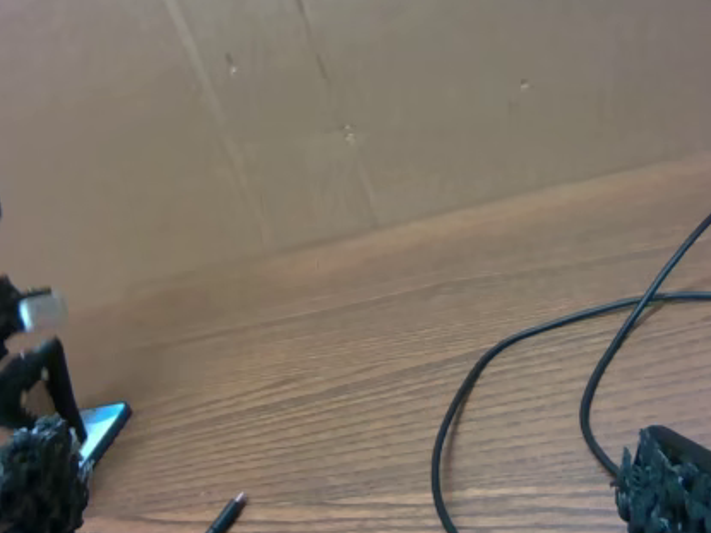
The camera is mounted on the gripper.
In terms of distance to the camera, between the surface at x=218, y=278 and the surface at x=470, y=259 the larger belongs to the surface at x=218, y=278.
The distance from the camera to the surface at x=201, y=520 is thirty-five centimetres.
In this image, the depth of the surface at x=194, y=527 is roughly thirty-five centimetres.
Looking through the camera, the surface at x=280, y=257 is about sixty-eight centimetres away.
